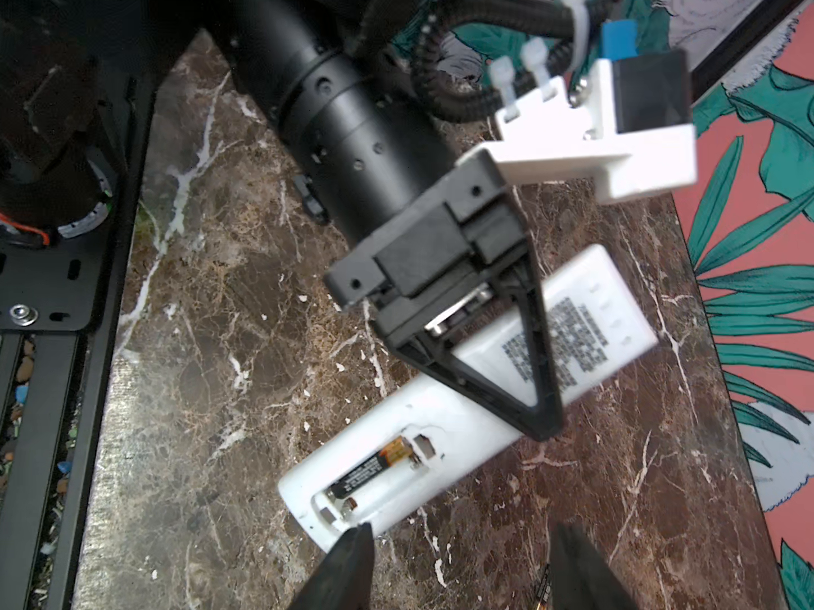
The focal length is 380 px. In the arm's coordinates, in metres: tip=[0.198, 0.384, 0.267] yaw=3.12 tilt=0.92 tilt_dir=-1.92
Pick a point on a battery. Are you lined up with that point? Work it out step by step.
Battery: at (394, 451)
Going straight down, the gripper lands at: (334, 512)
Offset right in the picture ≈ 0.001 m
Offset up in the picture ≈ 0.028 m
Picture right, in the arm's axes = (cos(yaw), sin(yaw)) = (cos(3.12), sin(3.12)) = (-1.000, 0.022)
Picture up, in the arm's axes = (-sin(yaw), cos(yaw)) = (-0.022, -1.000)
Move = offset right × picture right + offset up × picture up = 0.001 × (-1.000, 0.022) + 0.028 × (-0.022, -1.000) = (-0.002, -0.028) m
Target = tip + move = (0.198, 0.384) + (-0.002, -0.028) = (0.196, 0.356) m
Distance to move = √((-0.002)² + (-0.028)²) = 0.028 m
Lined up (within 0.02 m)? 0.028 ≥ 0.02, so no
